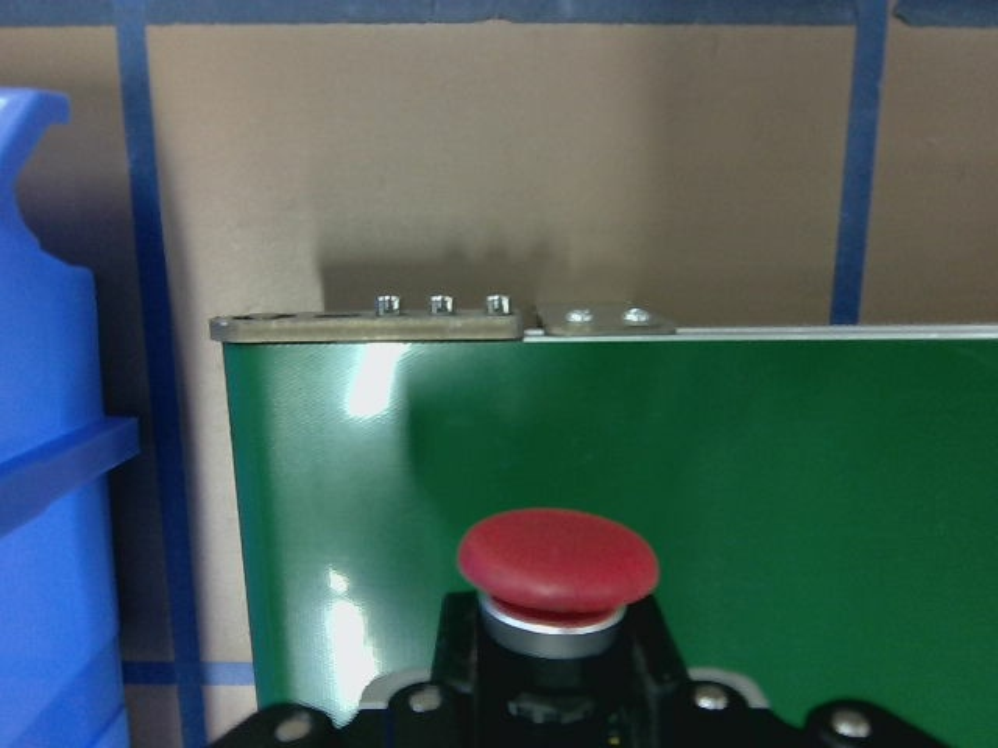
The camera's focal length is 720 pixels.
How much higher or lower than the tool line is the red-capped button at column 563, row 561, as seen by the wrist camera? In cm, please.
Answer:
2.3 centimetres up relative to the gripper axis.
